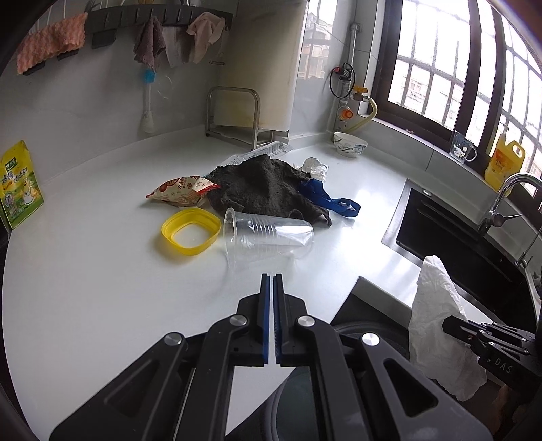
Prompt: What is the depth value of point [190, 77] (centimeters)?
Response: ~44.5 cm.

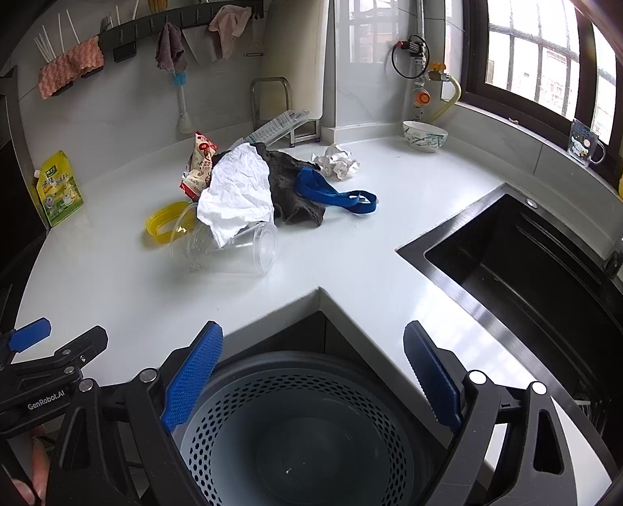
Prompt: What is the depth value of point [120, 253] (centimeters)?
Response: ~27.1 cm.

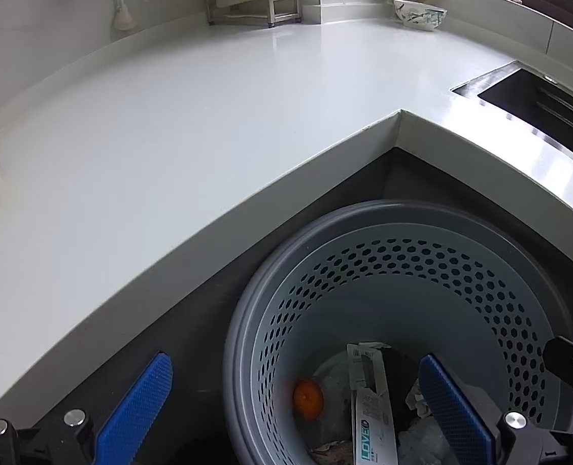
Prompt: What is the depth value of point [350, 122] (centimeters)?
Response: ~21.1 cm.

